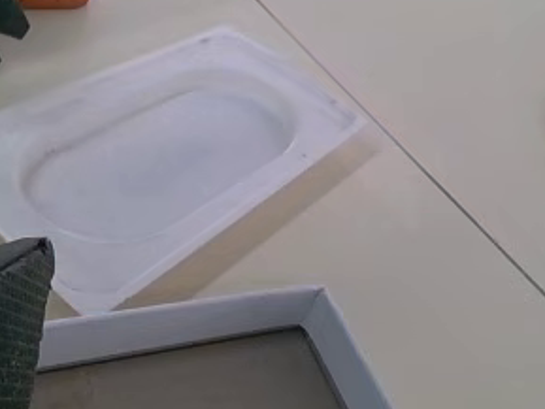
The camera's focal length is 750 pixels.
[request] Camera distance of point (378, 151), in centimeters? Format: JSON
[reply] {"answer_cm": 33.0}
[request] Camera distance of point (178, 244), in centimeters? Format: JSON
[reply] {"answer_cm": 25.2}
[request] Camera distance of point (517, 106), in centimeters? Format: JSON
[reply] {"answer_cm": 40.3}
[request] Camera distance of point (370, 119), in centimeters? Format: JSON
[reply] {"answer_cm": 34.9}
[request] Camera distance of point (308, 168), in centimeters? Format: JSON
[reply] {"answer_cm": 30.6}
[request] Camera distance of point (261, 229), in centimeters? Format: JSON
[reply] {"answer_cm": 27.0}
